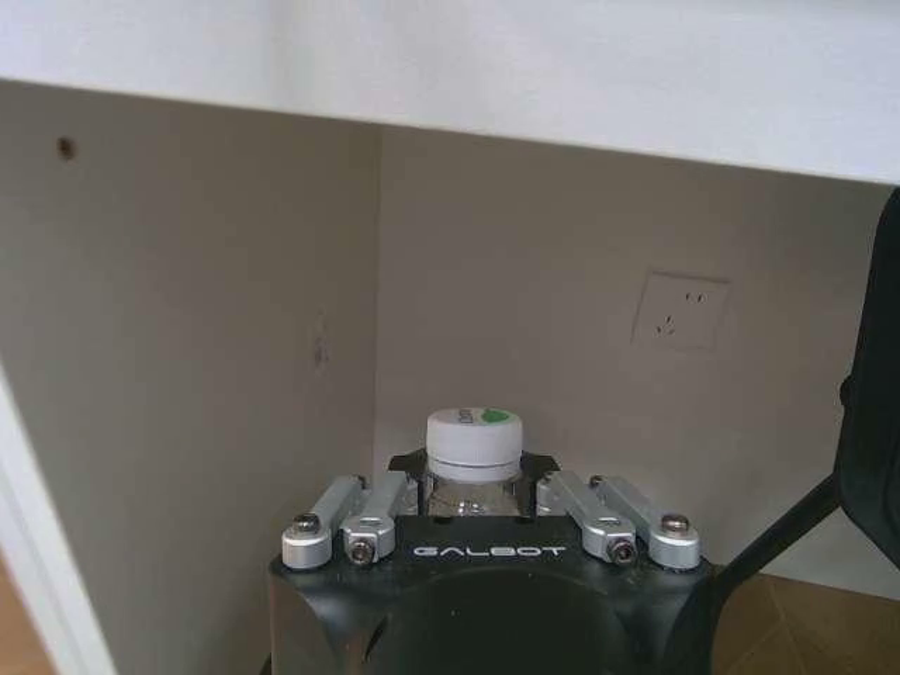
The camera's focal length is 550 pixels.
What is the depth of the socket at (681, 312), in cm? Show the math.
Actual size ≈ 8.6 cm
Edges: (637, 306), (722, 319)
Size in the image = √((722 − 637)² + (319 − 306)²) = 86 px
Distance = focal length × actual size / size in the image = 550 × 8.6 / 86 = 55.0 cm
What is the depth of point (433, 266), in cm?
57.0
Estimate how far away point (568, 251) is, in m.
0.547
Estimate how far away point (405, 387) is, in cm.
63.5
